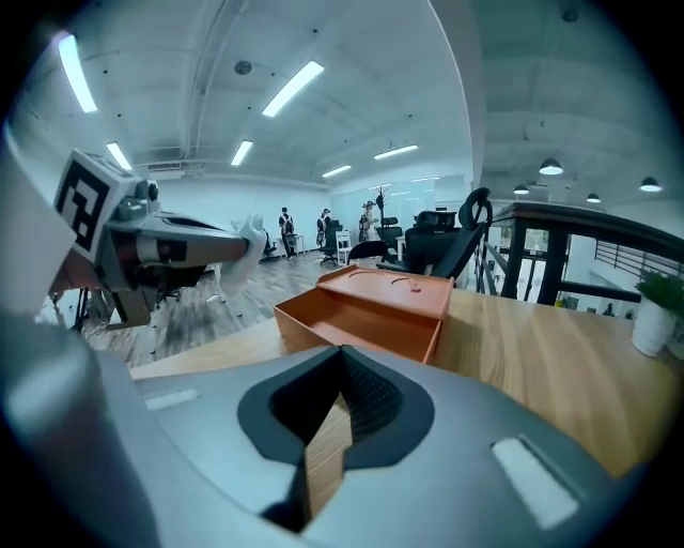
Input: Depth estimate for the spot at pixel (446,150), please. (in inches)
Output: Roughly 141.7 inches.
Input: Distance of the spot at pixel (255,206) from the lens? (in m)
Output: The camera is 4.830 metres from the spot at pixel (255,206).
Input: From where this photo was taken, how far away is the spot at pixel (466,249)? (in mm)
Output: 488 millimetres from the camera.
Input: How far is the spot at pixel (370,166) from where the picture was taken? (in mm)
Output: About 5097 millimetres from the camera.
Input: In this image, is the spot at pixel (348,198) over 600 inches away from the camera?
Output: No
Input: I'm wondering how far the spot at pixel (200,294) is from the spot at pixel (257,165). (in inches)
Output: I'd say 162.4 inches.
